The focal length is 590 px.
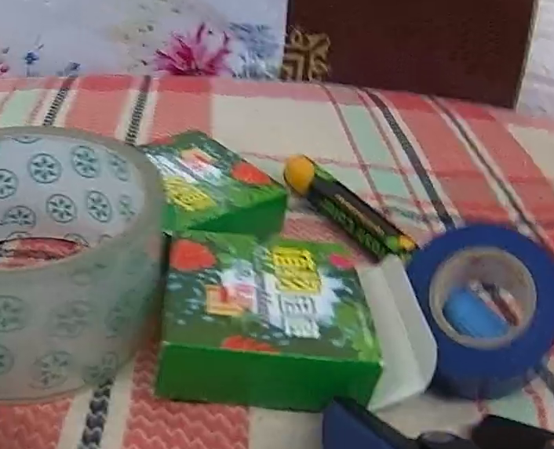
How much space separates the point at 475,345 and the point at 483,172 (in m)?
0.17

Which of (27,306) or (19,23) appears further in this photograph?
(19,23)

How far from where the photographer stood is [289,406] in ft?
0.51

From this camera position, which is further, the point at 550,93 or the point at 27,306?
the point at 550,93

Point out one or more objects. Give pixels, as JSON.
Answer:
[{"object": "clear tape roll", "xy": [16, 263]}]

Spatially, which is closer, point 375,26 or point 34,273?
point 34,273

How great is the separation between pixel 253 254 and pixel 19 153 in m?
0.09

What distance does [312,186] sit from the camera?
0.26 m

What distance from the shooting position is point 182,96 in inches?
13.41

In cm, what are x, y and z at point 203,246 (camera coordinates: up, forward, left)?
(-0.7, 18.2, 2.3)

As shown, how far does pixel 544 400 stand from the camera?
0.587ft

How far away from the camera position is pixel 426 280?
18.5 cm

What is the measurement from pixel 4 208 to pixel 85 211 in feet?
0.10

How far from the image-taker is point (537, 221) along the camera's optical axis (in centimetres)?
28.4

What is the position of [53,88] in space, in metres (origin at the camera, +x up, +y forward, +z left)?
(0.086, 0.333, 0.133)

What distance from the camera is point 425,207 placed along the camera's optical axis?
0.909 feet

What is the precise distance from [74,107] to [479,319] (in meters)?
0.24

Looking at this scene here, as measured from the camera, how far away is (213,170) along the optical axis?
23.2cm
